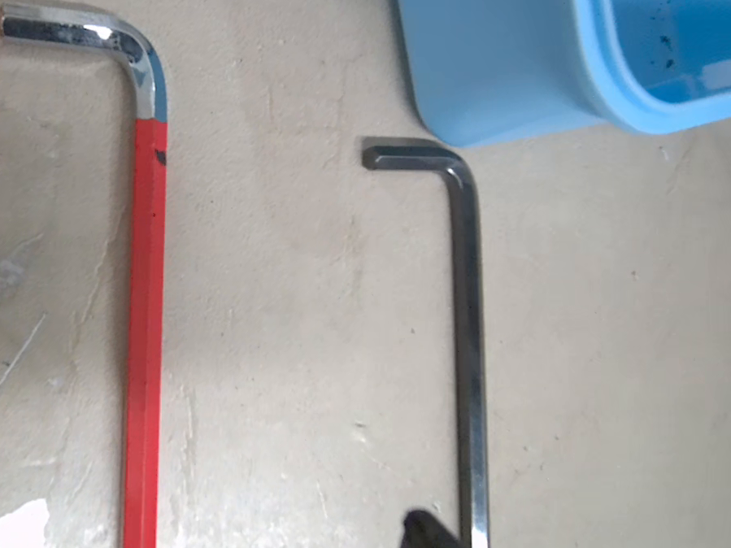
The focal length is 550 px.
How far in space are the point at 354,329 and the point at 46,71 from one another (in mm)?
132

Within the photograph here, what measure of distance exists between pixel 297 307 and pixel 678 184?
0.19 meters

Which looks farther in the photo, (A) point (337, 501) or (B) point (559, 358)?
(B) point (559, 358)

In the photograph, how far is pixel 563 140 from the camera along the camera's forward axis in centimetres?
26.0

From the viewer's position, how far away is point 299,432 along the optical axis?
194mm

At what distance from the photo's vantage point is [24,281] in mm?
141

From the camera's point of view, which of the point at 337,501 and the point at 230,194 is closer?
the point at 230,194

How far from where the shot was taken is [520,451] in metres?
0.25

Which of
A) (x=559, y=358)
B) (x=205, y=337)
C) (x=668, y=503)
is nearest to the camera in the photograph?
(x=205, y=337)

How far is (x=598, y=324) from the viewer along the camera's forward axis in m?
0.27

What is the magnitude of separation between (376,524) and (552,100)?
0.14 meters

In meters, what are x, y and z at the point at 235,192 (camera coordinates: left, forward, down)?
(0.043, 0.179, -0.025)

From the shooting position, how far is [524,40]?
0.17 m

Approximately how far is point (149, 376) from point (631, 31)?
9.65 inches

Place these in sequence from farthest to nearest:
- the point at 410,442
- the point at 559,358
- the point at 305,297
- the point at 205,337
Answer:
1. the point at 559,358
2. the point at 410,442
3. the point at 305,297
4. the point at 205,337

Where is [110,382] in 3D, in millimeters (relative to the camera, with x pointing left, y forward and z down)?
(77, 157, 32)

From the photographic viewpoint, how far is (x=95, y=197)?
0.499 ft

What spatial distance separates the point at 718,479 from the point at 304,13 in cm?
26.4

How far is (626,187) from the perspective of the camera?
28.0 cm

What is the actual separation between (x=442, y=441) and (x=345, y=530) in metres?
0.05

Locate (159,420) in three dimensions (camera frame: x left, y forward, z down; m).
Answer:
(0.064, 0.166, 0.044)

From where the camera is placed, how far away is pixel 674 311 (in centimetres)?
29.6

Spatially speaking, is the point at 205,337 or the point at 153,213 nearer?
the point at 153,213
